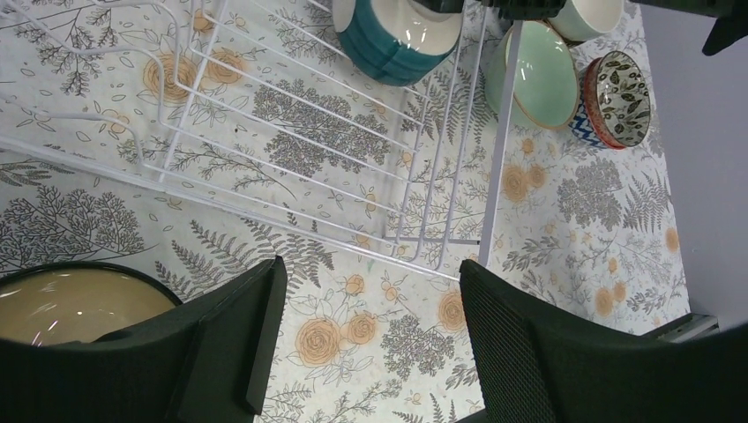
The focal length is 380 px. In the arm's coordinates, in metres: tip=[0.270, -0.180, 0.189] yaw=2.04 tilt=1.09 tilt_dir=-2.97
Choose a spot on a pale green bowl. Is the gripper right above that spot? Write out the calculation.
Pale green bowl: pixel (546, 83)
Where the gripper would land: (264, 265)
Offset right in the image ≈ 0.304 m
Offset up in the image ≈ 0.213 m
Image right, in the arm's axes = (cos(yaw), sin(yaw)) = (cos(2.04), sin(2.04)) = (-0.452, 0.892)
Image up, in the arm's axes = (-sin(yaw), cos(yaw)) = (-0.892, -0.452)
Move = offset right · image right + offset up · image up = 0.304 · (-0.452, 0.892) + 0.213 · (-0.892, -0.452) = (-0.327, 0.175) m
Target = tip + move = (0.270, -0.180) + (-0.327, 0.175) = (-0.057, -0.005) m
Distance to move = √((-0.327)² + 0.175²) = 0.371 m
Lined up (within 0.02 m)? 0.371 ≥ 0.02, so no
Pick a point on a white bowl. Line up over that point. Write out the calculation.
White bowl: pixel (587, 18)
Where the gripper would land: (264, 265)
Offset right in the image ≈ 0.314 m
Offset up in the image ≈ 0.270 m
Image right, in the arm's axes = (cos(yaw), sin(yaw)) = (cos(2.04), sin(2.04)) = (-0.452, 0.892)
Image up, in the arm's axes = (-sin(yaw), cos(yaw)) = (-0.892, -0.452)
Move = offset right · image right + offset up · image up = 0.314 · (-0.452, 0.892) + 0.270 · (-0.892, -0.452) = (-0.383, 0.158) m
Target = tip + move = (0.270, -0.180) + (-0.383, 0.158) = (-0.113, -0.022) m
Distance to move = √((-0.383)² + 0.158²) = 0.414 m
Already lined up (within 0.02 m)? 0.414 ≥ 0.02, so no
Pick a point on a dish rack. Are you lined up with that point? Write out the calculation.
Dish rack: pixel (391, 240)
Where the gripper would land: (264, 265)
Offset right in the image ≈ 0.117 m
Offset up in the image ≈ 0.025 m
Image right, in the arm's axes = (cos(yaw), sin(yaw)) = (cos(2.04), sin(2.04)) = (-0.452, 0.892)
Image up, in the arm's axes = (-sin(yaw), cos(yaw)) = (-0.892, -0.452)
Move = offset right · image right + offset up · image up = 0.117 · (-0.452, 0.892) + 0.025 · (-0.892, -0.452) = (-0.075, 0.093) m
Target = tip + move = (0.270, -0.180) + (-0.075, 0.093) = (0.195, -0.087) m
Distance to move = √((-0.075)² + 0.093²) = 0.119 m
Lined up (within 0.02 m)? 0.119 ≥ 0.02, so no
